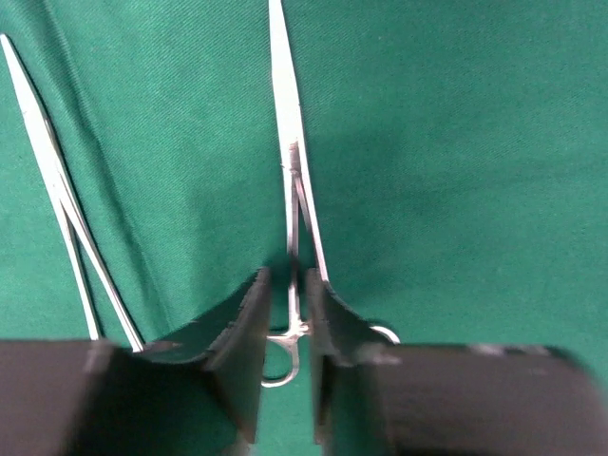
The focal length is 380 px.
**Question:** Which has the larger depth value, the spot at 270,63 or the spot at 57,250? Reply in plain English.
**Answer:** Of the spot at 270,63 and the spot at 57,250, the more remote from the camera is the spot at 57,250.

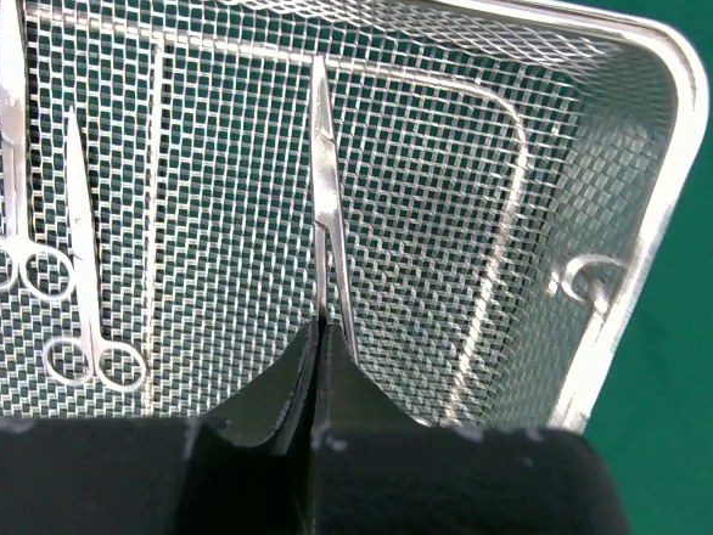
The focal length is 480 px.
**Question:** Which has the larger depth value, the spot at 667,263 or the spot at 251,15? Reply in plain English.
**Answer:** Of the spot at 667,263 and the spot at 251,15, the more remote from the camera is the spot at 667,263.

